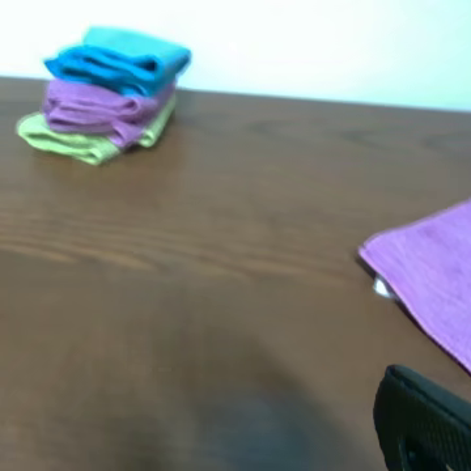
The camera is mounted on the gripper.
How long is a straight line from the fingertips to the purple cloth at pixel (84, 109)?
approximately 37.5 cm
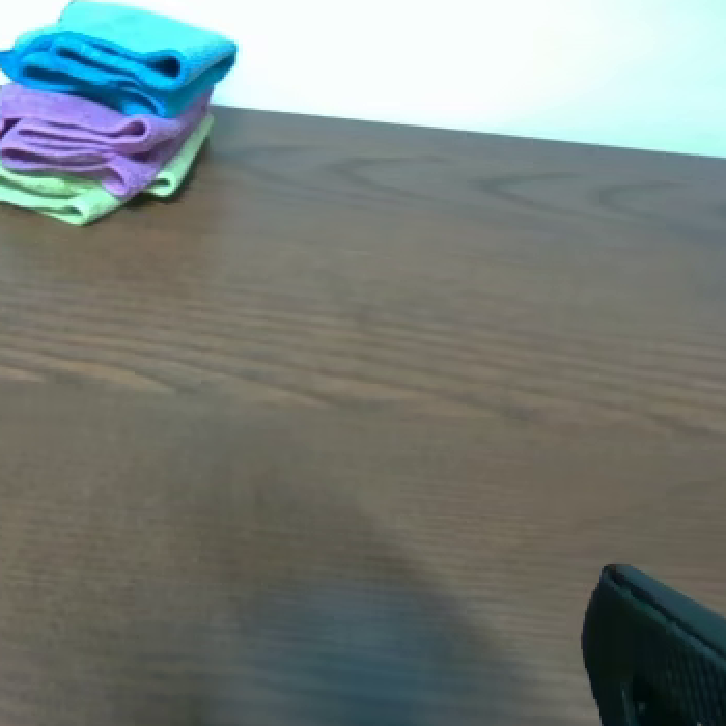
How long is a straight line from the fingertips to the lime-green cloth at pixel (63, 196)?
approximately 37.7 cm
